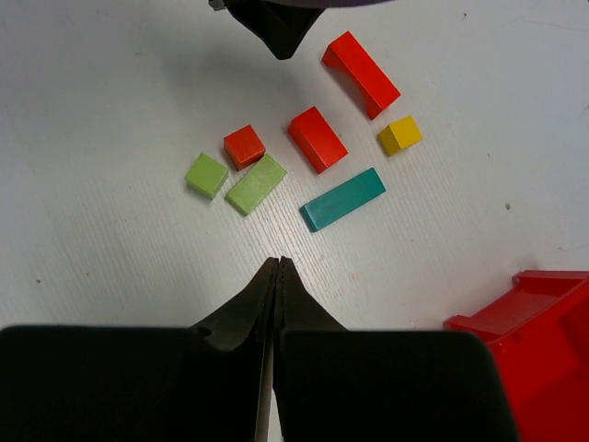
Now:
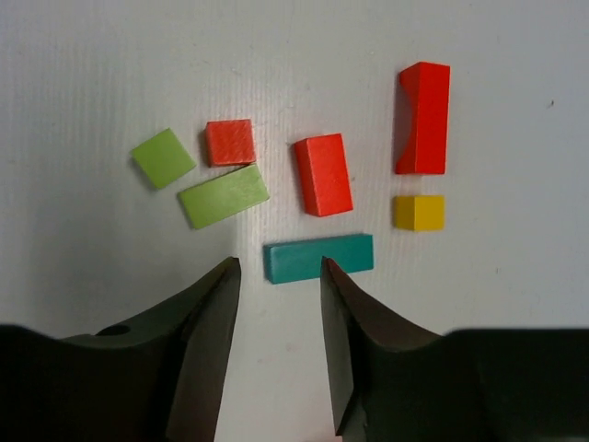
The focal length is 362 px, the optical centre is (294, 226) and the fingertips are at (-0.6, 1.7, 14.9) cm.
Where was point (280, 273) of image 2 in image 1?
[319, 221]
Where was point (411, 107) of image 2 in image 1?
[346, 73]
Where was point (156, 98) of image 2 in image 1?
[184, 139]
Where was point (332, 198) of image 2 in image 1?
[330, 151]
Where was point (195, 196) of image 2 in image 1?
[237, 192]
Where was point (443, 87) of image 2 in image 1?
[356, 47]
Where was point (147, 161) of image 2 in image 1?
[198, 180]
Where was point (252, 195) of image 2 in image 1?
[274, 175]
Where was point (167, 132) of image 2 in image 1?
[201, 155]
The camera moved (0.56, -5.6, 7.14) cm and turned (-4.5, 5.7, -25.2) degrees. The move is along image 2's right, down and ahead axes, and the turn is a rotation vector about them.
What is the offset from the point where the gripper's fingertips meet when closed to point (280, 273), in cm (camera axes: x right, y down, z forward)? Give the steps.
Match in image 1: (319, 221)
Lens distortion: small
Corrected for the turn = (319, 221) rotated by (4.5, -5.7, 25.2) degrees = (290, 197)
Parallax in y = 197 - 273 = -76 px
Pixels from centre = 197 - 226 = -29 px
Depth = (focal length * move down - pixels from centre * move ahead) / parallax = (362 * (-5.6) - (-29) * 7.14) / (-76) = (-2027.2 - (-207.06)) / (-76) = -1820.14 / (-76) = 23.9 cm
Right of the camera = (x - centre x) * depth / focal length = (280 - 294) * 23.9 / 362 = -0.9 cm
Down from the camera = (y - centre y) * depth / focal length = (273 - 226) * 23.9 / 362 = 3.1 cm
From the fingertips = (right, down, depth) - fingertips = (-0.9, 3.1, 23.9) - (-0.6, 1.7, 14.9) = (-0.3, 1.4, 9.0) cm
Between the fingers? no
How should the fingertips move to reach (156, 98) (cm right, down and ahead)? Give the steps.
Match in image 1: (184, 139)
Lens distortion: small
Corrected for the turn = (184, 139) rotated by (4.5, -5.7, 25.2) degrees = (198, 57)
Parallax in x = 198 - 156 = 42 px
Pixels from centre = 198 - 294 = -96 px
Depth = (focal length * move right - pixels from centre * move ahead) / parallax = (362 * 0.56 - (-96) * 7.14) / 42 = (202.72 - (-685.44)) / 42 = 888.16 / 42 = 21.1 cm
Right of the camera ≈ -8.1 cm
Down from the camera ≈ -7.6 cm
From the fingertips = (right, down, depth) - fingertips = (-8.1, -7.6, 21.1) - (-0.6, 1.7, 14.9) = (-7.5, -9.3, 6.2) cm
Between the fingers? no
